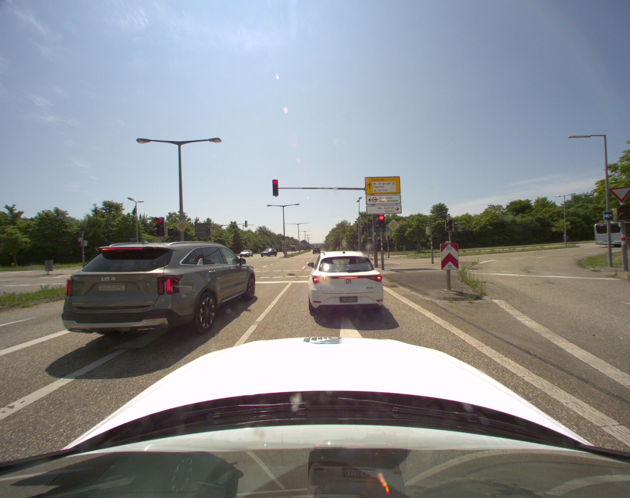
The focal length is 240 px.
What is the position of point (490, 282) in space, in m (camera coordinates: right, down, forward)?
(6.54, 1.32, 9.01)

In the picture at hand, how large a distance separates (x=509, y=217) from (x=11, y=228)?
100003mm

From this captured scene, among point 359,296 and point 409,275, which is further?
point 409,275

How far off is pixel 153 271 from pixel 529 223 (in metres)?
73.3

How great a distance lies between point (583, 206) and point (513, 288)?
82267 millimetres

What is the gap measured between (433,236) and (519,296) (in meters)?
53.6

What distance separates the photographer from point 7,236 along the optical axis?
3564 centimetres

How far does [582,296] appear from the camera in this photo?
641 cm

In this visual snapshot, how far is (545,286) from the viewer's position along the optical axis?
7991 mm

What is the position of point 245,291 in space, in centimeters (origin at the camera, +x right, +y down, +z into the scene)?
(-214, 126, 683)

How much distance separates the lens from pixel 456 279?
932 centimetres

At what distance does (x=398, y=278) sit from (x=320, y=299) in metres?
6.25

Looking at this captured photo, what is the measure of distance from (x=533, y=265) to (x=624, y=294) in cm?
1005

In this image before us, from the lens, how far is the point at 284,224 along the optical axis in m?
40.7

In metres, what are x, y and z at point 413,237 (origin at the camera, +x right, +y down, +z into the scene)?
(18.58, -1.86, 46.44)

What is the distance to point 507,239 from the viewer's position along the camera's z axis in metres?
55.5

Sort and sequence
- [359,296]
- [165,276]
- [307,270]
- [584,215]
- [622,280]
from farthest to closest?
1. [584,215]
2. [307,270]
3. [622,280]
4. [359,296]
5. [165,276]

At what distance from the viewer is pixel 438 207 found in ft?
181

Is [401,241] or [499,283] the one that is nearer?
[499,283]

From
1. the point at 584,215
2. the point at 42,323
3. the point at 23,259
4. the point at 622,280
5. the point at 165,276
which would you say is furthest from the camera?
the point at 584,215

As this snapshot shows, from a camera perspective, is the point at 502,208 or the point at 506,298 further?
the point at 502,208

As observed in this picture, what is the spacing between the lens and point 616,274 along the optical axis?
10.3 metres

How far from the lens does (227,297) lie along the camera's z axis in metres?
5.41
